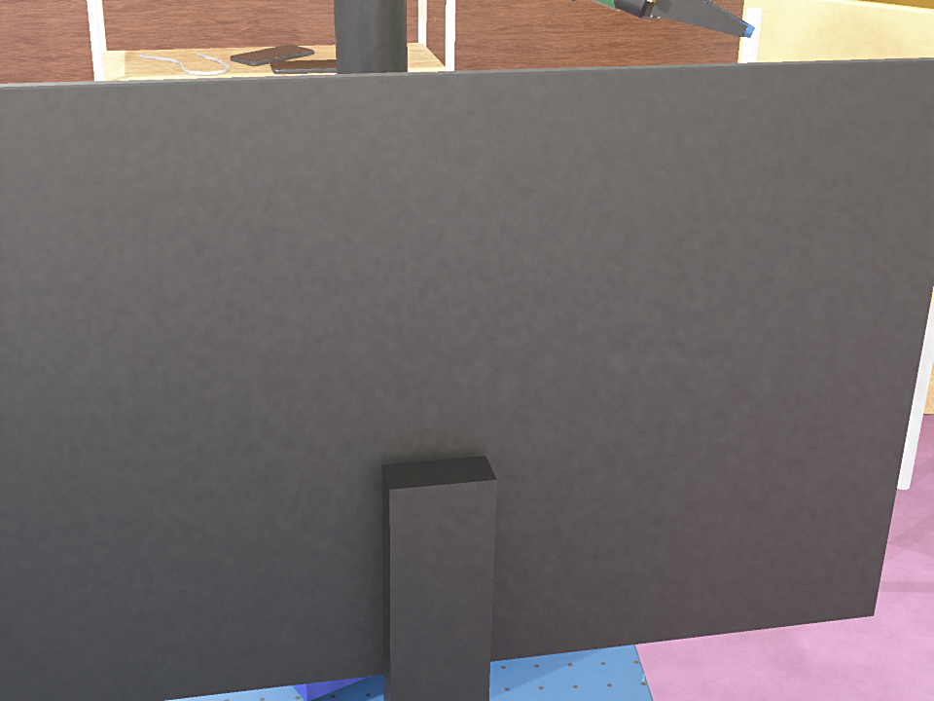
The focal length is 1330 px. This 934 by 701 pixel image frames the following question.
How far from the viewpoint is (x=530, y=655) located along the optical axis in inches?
29.98

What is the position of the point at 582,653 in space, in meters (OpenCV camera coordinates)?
(0.086, 0.227, 0.997)

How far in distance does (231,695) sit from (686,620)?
13.85 inches

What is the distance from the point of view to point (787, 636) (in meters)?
2.028

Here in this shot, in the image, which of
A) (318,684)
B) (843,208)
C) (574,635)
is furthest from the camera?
(318,684)

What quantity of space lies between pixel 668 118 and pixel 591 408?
157 millimetres

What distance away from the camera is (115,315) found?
62.4cm

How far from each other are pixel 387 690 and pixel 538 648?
0.300ft

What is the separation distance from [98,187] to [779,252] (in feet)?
1.111

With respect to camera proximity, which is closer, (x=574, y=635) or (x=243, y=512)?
(x=243, y=512)

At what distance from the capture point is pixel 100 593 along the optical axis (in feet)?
2.247

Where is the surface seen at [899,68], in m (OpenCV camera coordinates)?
(0.213, -0.139, 0.656)

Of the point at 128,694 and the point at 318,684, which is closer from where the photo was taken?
the point at 128,694

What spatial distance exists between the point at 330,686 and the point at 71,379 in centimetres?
39.6

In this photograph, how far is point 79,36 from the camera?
3.436 m

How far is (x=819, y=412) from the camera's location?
733 millimetres

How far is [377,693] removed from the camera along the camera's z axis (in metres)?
0.950

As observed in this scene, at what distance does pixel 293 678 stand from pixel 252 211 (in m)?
0.271

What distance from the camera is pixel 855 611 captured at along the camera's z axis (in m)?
0.800

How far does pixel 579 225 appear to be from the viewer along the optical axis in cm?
65.5

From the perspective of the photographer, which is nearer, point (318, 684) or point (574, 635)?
point (574, 635)

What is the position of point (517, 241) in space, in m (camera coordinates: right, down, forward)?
(0.025, -0.053, 0.652)

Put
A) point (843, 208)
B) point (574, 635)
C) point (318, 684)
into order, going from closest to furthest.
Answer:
point (843, 208) → point (574, 635) → point (318, 684)
